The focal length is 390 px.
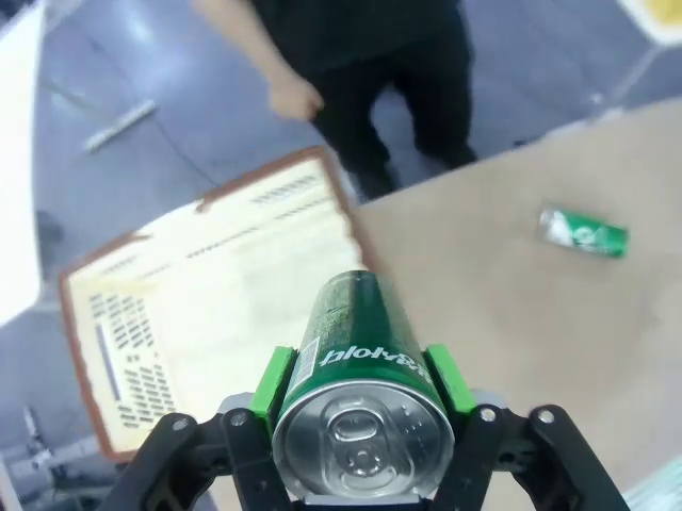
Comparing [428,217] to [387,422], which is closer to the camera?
[387,422]

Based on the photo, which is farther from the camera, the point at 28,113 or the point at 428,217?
the point at 28,113

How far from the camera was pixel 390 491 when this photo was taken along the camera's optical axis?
0.10 metres

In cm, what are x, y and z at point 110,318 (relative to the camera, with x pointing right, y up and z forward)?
(-32.2, -8.0, 47.4)

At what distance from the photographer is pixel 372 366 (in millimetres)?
102

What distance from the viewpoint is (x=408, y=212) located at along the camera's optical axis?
1.801 ft

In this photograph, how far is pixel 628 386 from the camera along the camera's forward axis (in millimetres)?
461

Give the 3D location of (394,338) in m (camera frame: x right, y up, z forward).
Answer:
(0.018, -0.025, 0.125)

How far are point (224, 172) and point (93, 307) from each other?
119.4cm

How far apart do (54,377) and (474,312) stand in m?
2.07

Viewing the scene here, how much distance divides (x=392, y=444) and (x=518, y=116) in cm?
160.8

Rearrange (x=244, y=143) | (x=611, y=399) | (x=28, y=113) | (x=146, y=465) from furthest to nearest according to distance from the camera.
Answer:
(x=244, y=143) → (x=28, y=113) → (x=611, y=399) → (x=146, y=465)

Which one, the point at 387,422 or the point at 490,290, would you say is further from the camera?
the point at 490,290

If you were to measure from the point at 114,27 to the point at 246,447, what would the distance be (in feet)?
8.59

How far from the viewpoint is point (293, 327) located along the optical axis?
1.817ft

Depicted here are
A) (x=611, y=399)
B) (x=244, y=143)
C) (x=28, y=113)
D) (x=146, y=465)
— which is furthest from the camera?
(x=244, y=143)

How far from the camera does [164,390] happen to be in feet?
1.75

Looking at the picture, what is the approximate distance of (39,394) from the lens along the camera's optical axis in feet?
5.23

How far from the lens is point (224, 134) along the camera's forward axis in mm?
1570

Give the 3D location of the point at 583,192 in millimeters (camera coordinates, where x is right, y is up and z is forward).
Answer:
(376, 108, 510)

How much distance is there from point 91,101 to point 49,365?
1462 millimetres

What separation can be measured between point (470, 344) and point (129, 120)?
1876mm

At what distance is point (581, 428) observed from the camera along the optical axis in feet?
1.53
